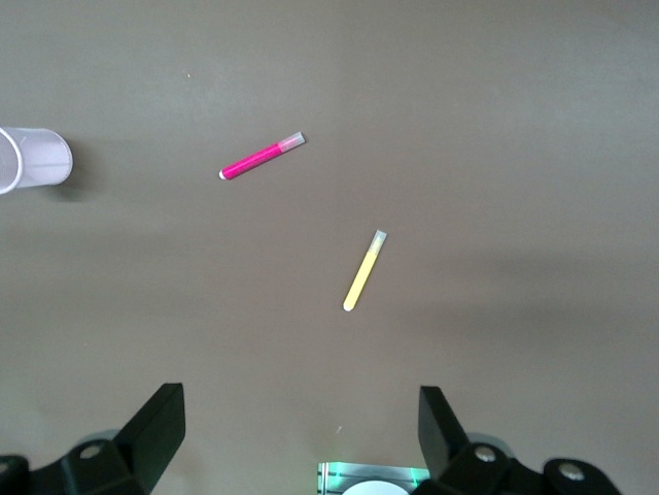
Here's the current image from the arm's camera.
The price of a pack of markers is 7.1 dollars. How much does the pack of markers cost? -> The pack of markers costs 7.1 dollars.
Find the distance between the yellow pen located at column 363, row 271 and the camera. (Unit: centimetres) -> around 60cm
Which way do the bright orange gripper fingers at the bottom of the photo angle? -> They're black, not orange, and angle inward.
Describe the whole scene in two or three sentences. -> Two capped pens, one magenta and one yellow, lie apart on a plain grey-brown surface. A pale, translucent cup-like container rests on its side at the left edge. Two black gripper fingers reach in from the bottom, with part of a shiny, greenish clear object between them.
Need depth of pixel column 335, row 268 from the camera. (Unit: centimetres) -> around 60cm
Pixel column 599, row 474 is how far from the camera, in centimetres? -> around 9cm
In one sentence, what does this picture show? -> A robot gripper's view of a plain surface with two colourful pens and a pale cup-like container lying on it.
